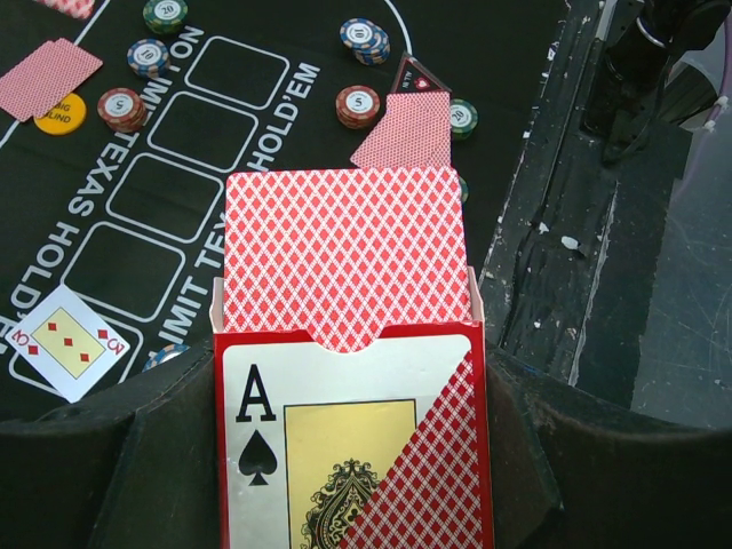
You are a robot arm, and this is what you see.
Does the top red-backed card @ (341,254) have a width larger than 30 millimeters? Yes or no?

Yes.

What's the distance to the top red-backed card @ (341,254) from the camera position in mm?

113 millimeters.

From where the camera stands, is the yellow marker @ (66,114) or the playing card @ (64,340) closer?

The playing card.

